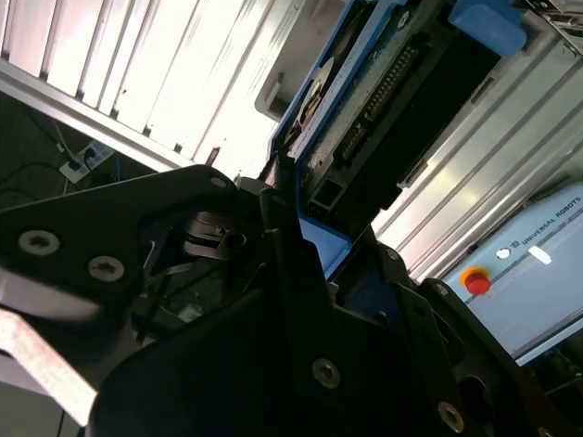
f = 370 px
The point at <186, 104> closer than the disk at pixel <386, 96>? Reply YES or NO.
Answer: NO.
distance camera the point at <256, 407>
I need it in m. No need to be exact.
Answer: 0.06m.
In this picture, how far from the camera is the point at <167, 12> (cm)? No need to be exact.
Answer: 37cm.
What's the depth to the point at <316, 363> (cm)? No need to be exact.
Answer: 7cm.
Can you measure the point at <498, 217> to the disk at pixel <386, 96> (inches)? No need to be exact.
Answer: 18in.
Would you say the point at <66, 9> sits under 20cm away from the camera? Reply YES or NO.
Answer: NO.
